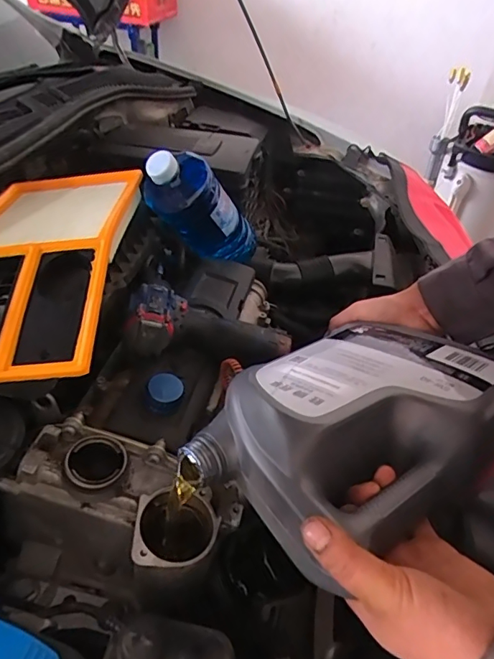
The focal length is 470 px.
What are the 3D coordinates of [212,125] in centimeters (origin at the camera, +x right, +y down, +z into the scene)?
(-7.9, -47.2, 108.8)

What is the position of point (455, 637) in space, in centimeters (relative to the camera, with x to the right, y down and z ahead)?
(11.0, 16.2, 24.9)

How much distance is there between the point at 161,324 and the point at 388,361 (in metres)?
0.255

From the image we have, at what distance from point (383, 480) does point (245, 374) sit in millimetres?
155

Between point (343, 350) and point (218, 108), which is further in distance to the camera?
point (218, 108)

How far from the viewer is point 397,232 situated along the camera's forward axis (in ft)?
3.374

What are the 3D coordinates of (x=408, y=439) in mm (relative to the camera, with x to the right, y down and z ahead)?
(132, 90, 385)

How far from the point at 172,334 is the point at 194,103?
86.1 cm

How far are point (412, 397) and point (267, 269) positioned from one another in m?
0.511

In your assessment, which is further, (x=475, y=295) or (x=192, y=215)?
(x=192, y=215)

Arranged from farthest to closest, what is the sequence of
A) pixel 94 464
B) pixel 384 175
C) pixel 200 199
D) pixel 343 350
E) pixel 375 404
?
pixel 384 175 > pixel 200 199 > pixel 343 350 > pixel 94 464 > pixel 375 404

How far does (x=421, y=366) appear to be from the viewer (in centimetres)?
43.1

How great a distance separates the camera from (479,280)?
0.482 metres

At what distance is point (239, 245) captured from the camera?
78.9 centimetres

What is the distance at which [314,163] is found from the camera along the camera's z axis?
1156 millimetres

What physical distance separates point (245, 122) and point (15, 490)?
1.000 m

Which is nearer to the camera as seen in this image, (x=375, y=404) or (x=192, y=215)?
(x=375, y=404)

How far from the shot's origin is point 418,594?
260mm

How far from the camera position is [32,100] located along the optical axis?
771 mm

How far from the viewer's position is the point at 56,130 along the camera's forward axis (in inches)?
30.73

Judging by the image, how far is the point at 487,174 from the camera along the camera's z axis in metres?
1.717

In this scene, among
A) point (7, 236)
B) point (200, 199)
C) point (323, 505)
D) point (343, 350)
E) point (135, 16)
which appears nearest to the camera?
point (323, 505)

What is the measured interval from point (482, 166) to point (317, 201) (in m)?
0.900
